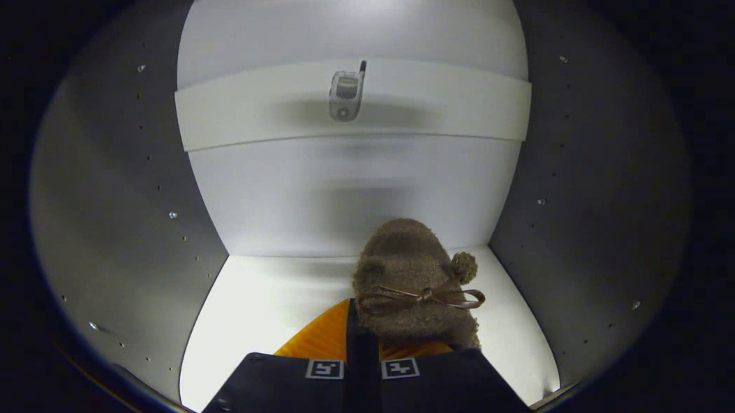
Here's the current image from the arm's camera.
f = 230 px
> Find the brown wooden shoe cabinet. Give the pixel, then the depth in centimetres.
I can't see the brown wooden shoe cabinet here.
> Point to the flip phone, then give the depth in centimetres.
column 346, row 92, 15.2 centimeters
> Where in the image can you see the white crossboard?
column 248, row 109
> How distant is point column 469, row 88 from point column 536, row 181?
11.1 centimeters
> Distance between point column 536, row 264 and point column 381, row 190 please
16.9 centimeters
